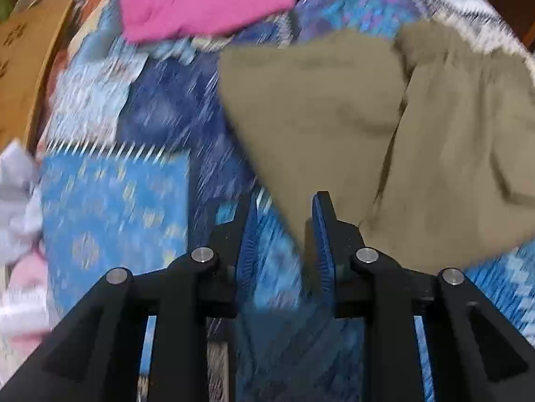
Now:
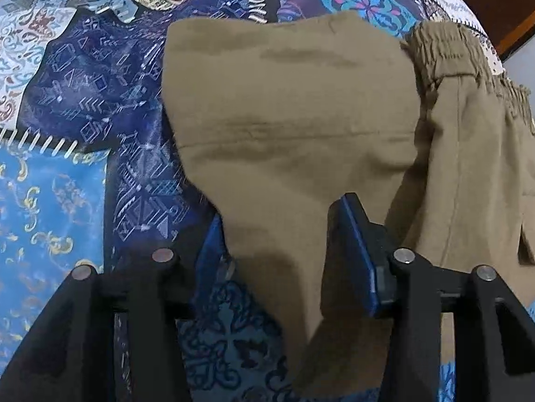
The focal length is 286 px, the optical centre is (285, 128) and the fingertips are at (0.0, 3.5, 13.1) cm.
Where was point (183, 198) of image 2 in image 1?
[242, 172]
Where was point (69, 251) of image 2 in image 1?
[161, 222]
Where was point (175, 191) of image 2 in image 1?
[237, 171]
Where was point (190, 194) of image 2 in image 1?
[247, 170]
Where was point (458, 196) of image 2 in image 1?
[416, 149]
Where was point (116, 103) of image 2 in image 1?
[191, 118]
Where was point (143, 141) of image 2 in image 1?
[213, 141]
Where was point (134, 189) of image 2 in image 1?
[209, 174]
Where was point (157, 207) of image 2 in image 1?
[225, 183]
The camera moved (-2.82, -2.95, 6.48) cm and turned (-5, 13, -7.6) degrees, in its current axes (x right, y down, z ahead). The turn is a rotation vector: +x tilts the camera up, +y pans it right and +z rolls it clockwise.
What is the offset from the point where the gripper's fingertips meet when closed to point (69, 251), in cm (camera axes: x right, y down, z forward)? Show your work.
In image 1: (161, 222)
Lens distortion: too large to triangulate
Depth by eye ~ 12.0 cm
Right of the camera ~ -12.6 cm
Down from the camera ~ 7.2 cm
From the fingertips = (right, down, depth) - fingertips = (-12.6, 7.2, 12.0) - (0.0, 3.5, 13.1) = (-12.6, 3.7, -1.1) cm
Between the fingers? no
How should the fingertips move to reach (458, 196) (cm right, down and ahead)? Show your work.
In image 1: (416, 149)
Lens distortion: too large to triangulate
Depth by eye ~ 11.3 cm
Right of the camera ~ 8.0 cm
Down from the camera ~ 3.2 cm
From the fingertips = (right, down, depth) - fingertips = (8.0, 3.2, 11.3) - (0.0, 3.5, 13.1) = (8.0, -0.3, -1.8) cm
Between the fingers? no
